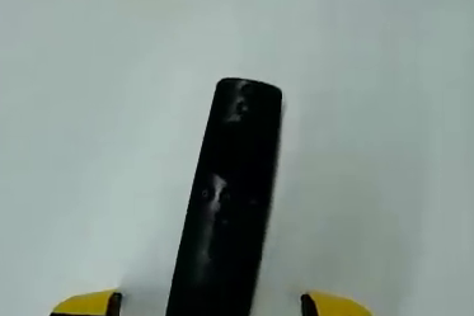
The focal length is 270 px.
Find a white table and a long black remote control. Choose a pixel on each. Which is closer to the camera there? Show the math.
White table: pixel (48, 114), depth ≈ 15.6 cm
Long black remote control: pixel (224, 222), depth ≈ 12.3 cm
Comparison: 12.3 < 15.6
Closer to the camera: long black remote control
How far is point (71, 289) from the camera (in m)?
0.12
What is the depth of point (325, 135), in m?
0.15
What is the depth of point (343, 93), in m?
0.16
